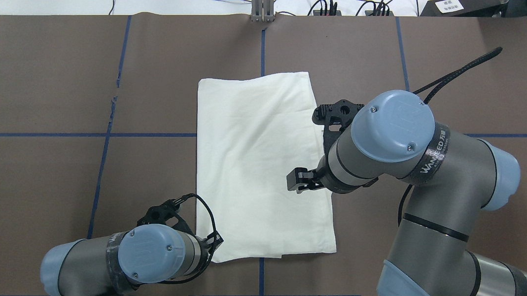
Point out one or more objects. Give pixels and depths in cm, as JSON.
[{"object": "black power adapter", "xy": [430, 8], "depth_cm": 112.5}, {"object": "aluminium frame post", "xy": [262, 11], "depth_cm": 99.2}]
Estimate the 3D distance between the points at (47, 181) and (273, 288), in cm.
60.9
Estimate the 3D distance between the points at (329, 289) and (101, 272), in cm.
48.3
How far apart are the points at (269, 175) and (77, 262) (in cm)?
48.1
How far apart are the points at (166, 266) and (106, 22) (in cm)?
89.2
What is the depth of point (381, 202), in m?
0.839
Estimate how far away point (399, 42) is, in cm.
101.7
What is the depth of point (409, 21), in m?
1.037
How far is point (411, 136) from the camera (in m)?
0.352
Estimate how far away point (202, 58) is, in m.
0.981
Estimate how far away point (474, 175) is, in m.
0.377
